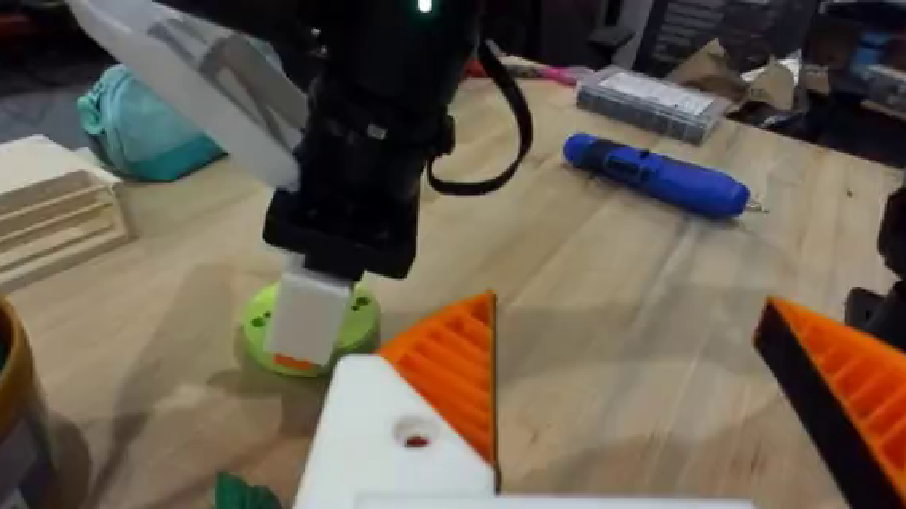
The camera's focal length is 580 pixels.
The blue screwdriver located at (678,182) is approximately 1.8 inches in width.
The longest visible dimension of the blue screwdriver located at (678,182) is 9.1 inches.
